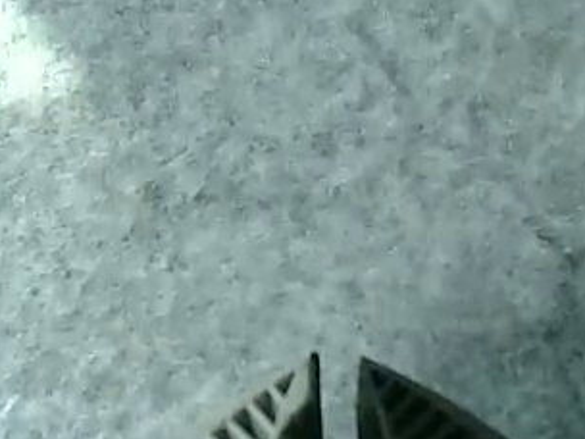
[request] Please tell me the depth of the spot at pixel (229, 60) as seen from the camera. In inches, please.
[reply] 6.8 in.
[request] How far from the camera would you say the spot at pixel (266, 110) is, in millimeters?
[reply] 166 mm.
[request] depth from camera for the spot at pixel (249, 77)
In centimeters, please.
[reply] 17.0 cm.
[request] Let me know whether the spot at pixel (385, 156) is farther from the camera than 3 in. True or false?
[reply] True.
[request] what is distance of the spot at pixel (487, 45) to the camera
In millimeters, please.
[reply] 155 mm.
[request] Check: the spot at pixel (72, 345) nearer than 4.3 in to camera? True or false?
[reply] False.
